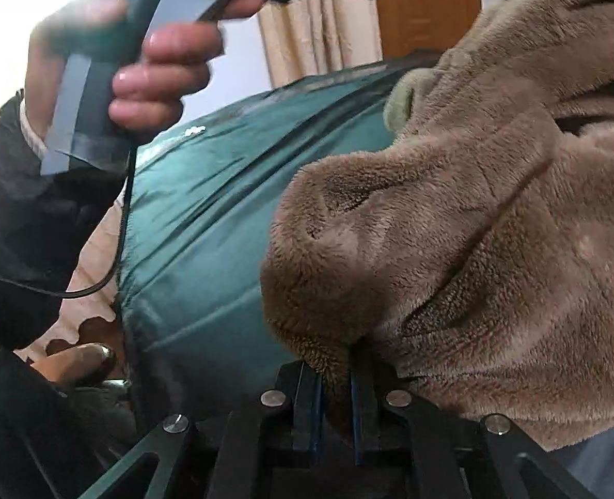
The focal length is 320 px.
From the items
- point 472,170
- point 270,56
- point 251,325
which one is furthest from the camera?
point 270,56

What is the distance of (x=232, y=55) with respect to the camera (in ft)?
3.585

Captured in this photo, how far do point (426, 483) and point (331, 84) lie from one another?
0.651 meters

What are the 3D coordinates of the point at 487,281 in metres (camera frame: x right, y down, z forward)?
(0.057, 0.010, 0.090)

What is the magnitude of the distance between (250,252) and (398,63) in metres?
0.664

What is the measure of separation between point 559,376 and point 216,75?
1.364m

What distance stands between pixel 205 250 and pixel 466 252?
22.9 centimetres

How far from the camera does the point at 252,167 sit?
363mm

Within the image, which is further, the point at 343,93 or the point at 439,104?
the point at 343,93

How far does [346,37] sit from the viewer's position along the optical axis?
41.29 inches

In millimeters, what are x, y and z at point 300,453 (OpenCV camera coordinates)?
(-3, 50, 67)

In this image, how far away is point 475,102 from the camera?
0.090 meters

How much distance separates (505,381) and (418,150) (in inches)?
3.32

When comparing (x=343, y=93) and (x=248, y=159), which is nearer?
(x=248, y=159)

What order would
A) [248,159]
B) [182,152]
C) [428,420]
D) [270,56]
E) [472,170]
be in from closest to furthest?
[428,420], [472,170], [248,159], [182,152], [270,56]

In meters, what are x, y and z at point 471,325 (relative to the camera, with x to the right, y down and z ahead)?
(0.053, 0.025, 0.093)

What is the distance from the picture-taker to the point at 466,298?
0.093 meters

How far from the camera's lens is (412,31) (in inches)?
51.49

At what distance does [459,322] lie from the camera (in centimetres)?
9.5

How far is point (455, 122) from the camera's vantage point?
0.094 metres

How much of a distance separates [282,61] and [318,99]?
0.763 m

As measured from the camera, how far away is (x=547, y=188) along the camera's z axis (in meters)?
0.083

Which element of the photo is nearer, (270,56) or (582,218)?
(582,218)
